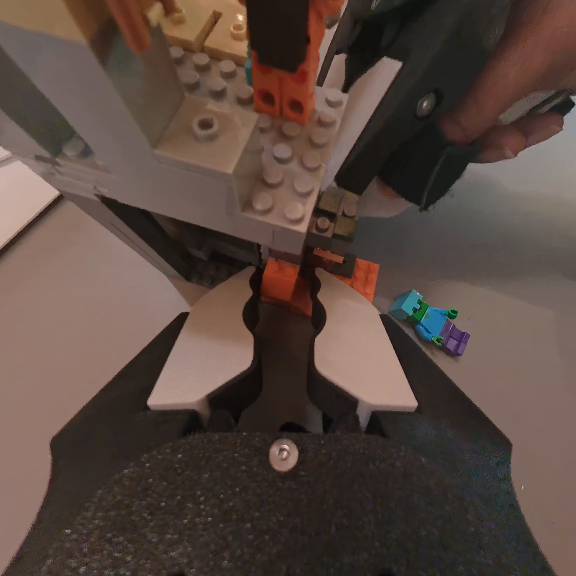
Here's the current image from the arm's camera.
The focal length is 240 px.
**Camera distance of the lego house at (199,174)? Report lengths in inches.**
2.0

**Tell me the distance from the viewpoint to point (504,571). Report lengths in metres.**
0.036

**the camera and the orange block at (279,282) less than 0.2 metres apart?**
Yes

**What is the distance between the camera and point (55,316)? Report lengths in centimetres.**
14.0

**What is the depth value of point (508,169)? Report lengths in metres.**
0.194

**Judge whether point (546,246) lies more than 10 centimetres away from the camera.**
Yes

